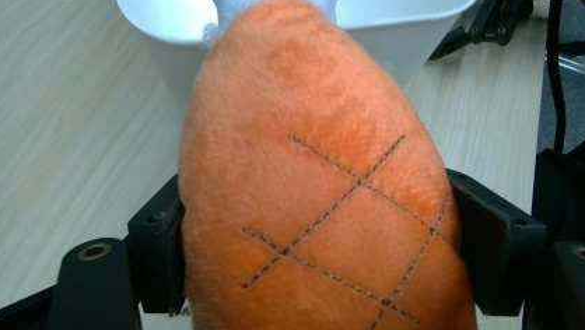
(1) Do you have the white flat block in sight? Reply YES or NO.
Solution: NO
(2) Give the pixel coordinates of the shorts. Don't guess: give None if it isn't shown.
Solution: None
(3) Estimate the distance between the camera and the drumstick near column 309, row 200. In millimeters, please. Just the number. Don't guess: give None if it isn't shown.
Solution: 64
